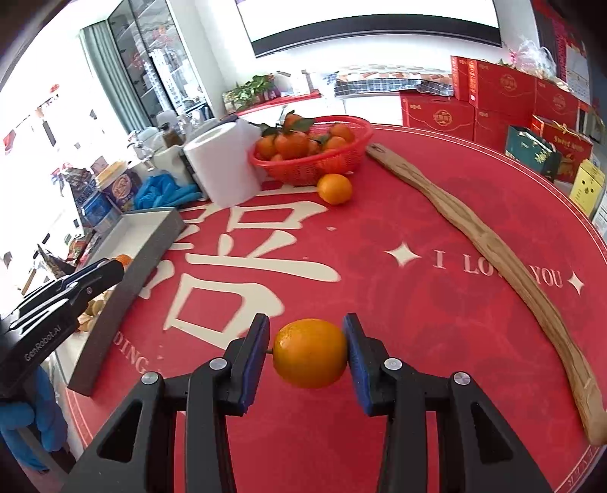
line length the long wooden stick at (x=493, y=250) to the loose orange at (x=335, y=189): 16.3 cm
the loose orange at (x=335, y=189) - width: 3.7 cm
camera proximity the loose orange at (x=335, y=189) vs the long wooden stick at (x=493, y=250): The long wooden stick
